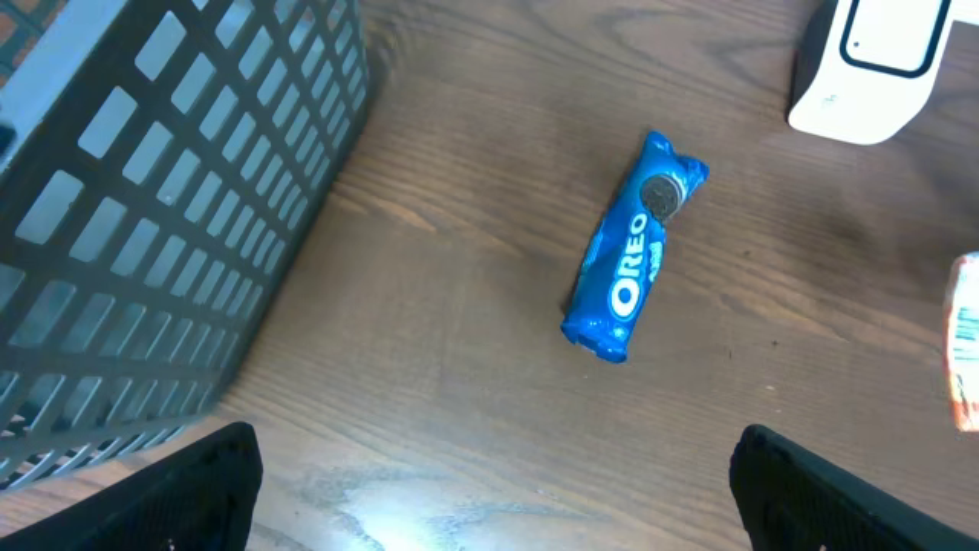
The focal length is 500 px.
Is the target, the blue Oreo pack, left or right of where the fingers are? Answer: Right
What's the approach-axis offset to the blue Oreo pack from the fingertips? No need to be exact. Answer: Approximately 11 in
